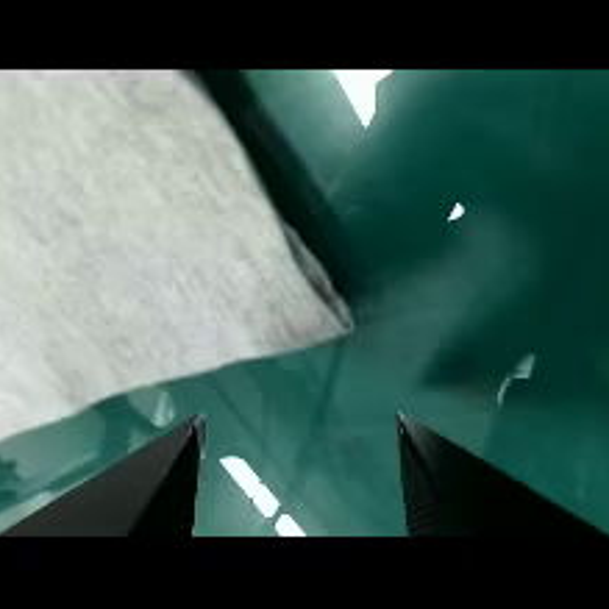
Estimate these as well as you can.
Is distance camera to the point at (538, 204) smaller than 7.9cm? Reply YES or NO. NO
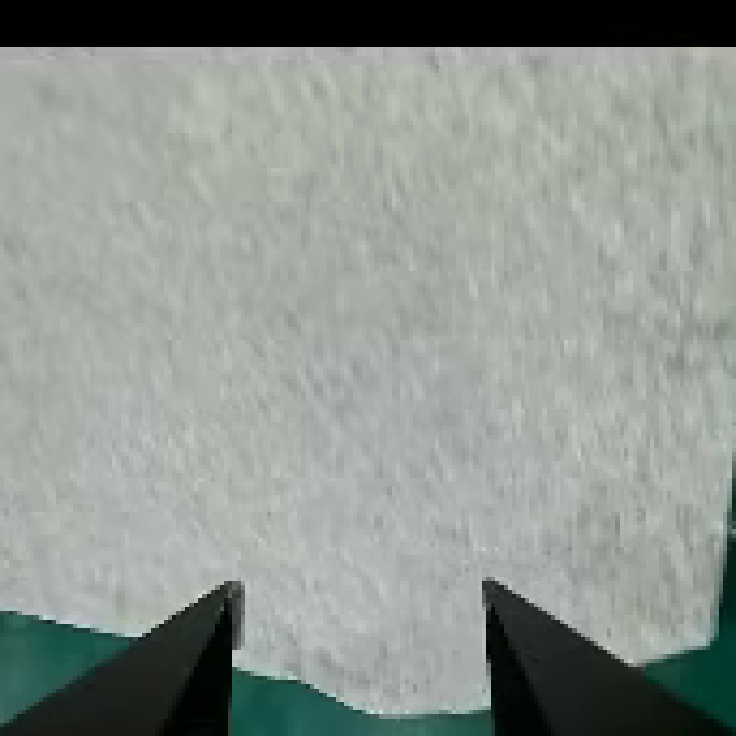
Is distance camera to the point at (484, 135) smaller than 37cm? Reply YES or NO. YES
